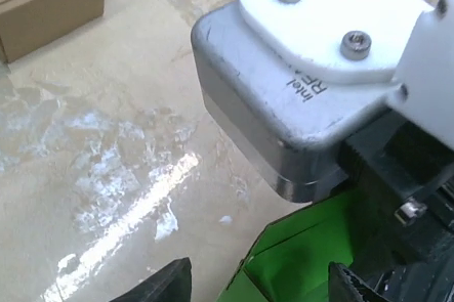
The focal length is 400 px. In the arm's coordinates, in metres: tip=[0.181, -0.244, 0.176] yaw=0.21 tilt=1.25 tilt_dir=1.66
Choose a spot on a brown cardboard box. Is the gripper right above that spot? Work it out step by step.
Brown cardboard box: pixel (17, 1)
Spot straight below the gripper: (258, 267)
Offset right in the image ≈ -0.138 m
Offset up in the image ≈ 0.190 m
Image right, in the arm's axes = (cos(yaw), sin(yaw)) = (cos(0.21), sin(0.21)) = (0.978, 0.208)
Image up, in the arm's axes = (-sin(yaw), cos(yaw)) = (-0.208, 0.978)
Move = offset right × image right + offset up × image up = -0.138 × (0.978, 0.208) + 0.190 × (-0.208, 0.978) = (-0.174, 0.157) m
New position = tip + move = (0.181, -0.244) + (-0.174, 0.157) = (0.007, -0.087) m
Length of the move = √((-0.174)² + 0.157²) = 0.234 m
Lined up (within 0.02 m)? 0.234 ≥ 0.02, so no
